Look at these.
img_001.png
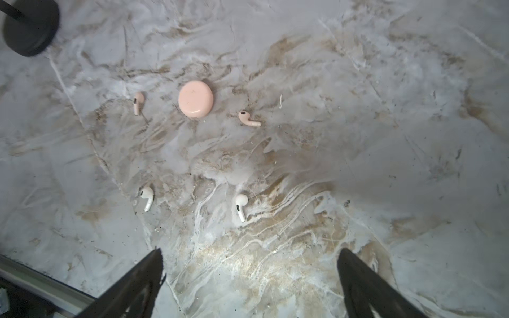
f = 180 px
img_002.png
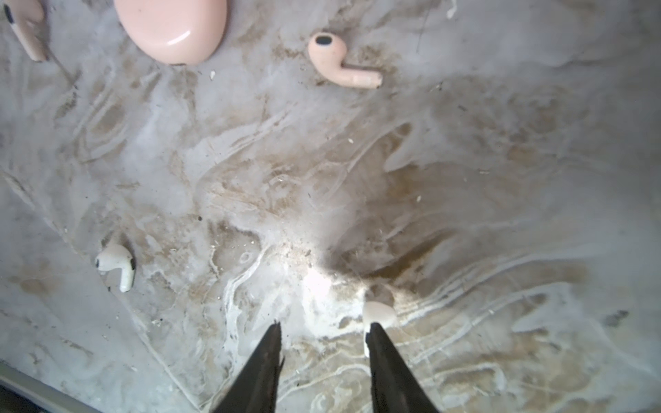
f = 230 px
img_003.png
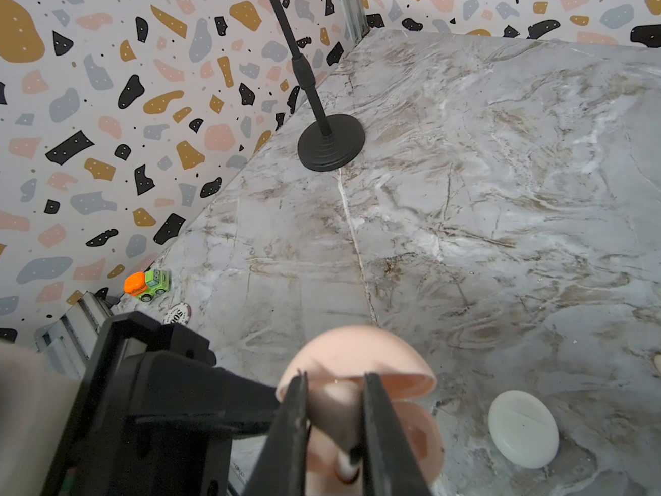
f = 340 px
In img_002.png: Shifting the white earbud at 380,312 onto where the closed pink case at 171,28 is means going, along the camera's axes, 94 mm left, 123 mm up and 26 mm back.
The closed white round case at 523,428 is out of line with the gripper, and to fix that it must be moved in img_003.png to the left.
